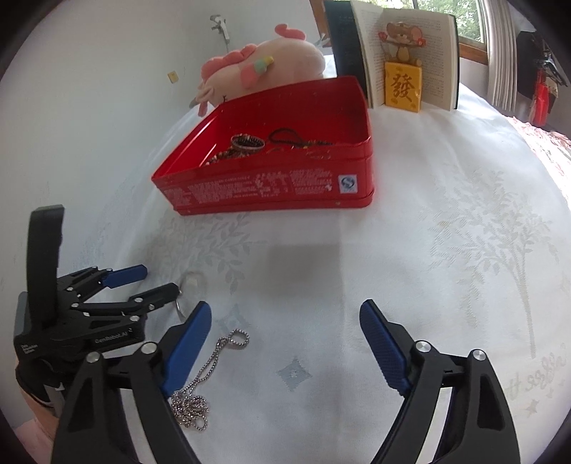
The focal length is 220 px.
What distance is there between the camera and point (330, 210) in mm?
201

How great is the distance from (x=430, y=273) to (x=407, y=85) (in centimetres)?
32.6

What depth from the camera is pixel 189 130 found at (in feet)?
1.639

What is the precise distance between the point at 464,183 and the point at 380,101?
230 millimetres

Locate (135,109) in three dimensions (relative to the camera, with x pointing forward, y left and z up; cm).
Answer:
(88.3, 88.3, 78.6)

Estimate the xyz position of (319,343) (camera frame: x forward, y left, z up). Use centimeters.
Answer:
(13.6, -2.3, -6.7)

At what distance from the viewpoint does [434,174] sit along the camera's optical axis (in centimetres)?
18.8

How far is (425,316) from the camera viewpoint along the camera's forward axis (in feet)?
0.399

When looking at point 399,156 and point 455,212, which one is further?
point 399,156

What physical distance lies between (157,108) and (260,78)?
117.0 centimetres

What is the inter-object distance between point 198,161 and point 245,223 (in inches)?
6.57

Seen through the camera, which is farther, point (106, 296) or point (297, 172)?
point (106, 296)

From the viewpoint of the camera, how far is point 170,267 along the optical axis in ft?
0.718

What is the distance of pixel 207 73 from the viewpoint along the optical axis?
34.4cm

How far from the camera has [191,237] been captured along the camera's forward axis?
0.235 metres

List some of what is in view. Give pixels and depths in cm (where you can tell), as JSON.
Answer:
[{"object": "leaf-patterned cloth", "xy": [429, 232], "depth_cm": 15.6}, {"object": "pink plush toy", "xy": [264, 67], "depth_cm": 31.8}, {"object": "ball chain", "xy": [199, 377]}, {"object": "open book", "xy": [441, 65]}, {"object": "red tin", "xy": [271, 189], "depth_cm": 19.7}]

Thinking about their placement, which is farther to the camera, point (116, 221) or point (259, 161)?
point (116, 221)

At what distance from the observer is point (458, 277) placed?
126 mm
